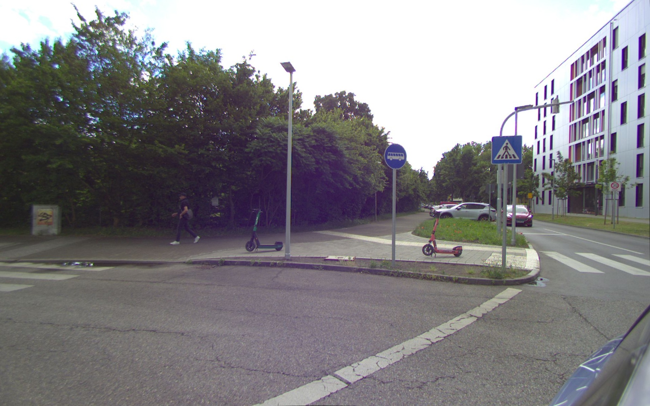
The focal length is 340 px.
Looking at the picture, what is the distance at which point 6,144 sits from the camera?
492 inches

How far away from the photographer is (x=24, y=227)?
47.5 feet

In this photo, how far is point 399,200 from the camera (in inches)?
1722

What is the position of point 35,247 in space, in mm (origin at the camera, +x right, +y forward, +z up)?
(-8890, 10486, -1441)

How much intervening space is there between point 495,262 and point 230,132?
35.2 ft

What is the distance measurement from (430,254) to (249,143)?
896 cm

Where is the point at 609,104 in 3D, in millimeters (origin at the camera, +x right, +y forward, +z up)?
(32958, 38356, 10395)

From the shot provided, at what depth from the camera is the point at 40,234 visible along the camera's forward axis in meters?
12.6

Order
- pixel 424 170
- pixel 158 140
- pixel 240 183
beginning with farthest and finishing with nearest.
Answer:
pixel 424 170, pixel 240 183, pixel 158 140

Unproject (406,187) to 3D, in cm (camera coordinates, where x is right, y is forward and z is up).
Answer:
(984, 3842, 123)

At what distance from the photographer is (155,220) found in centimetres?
1566

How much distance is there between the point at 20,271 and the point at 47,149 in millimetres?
7612

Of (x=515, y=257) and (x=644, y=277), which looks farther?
(x=515, y=257)

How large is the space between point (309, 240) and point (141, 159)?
26.7 feet

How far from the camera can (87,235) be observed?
1296cm

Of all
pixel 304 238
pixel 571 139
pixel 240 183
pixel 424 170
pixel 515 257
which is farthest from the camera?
pixel 424 170

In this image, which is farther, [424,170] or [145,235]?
[424,170]

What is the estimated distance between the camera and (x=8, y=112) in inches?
526

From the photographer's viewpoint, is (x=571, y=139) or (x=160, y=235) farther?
(x=571, y=139)

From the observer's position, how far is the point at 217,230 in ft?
48.6

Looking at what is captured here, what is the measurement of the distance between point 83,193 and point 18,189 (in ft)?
12.5

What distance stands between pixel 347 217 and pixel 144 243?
1219cm

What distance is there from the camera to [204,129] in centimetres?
1449
